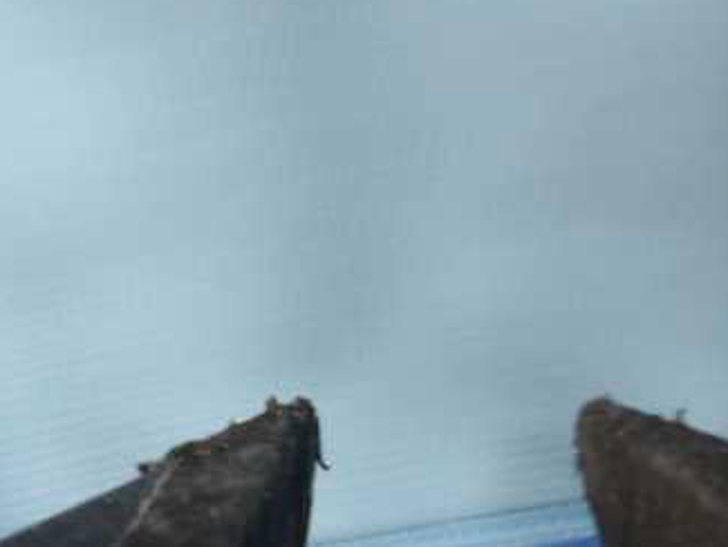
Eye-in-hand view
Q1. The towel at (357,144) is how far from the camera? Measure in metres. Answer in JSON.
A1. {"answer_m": 0.198}

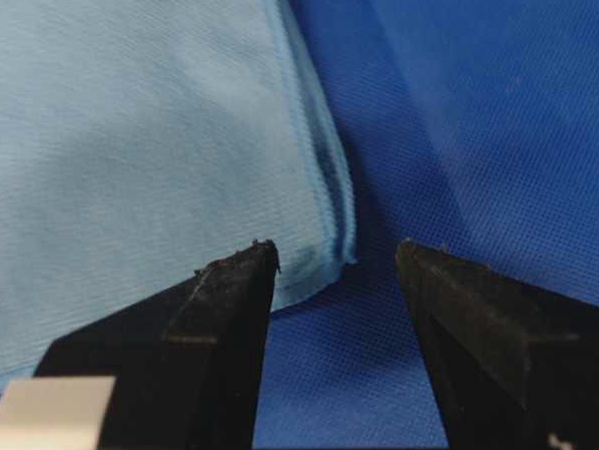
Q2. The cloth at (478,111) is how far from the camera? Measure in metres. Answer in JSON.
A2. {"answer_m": 0.185}

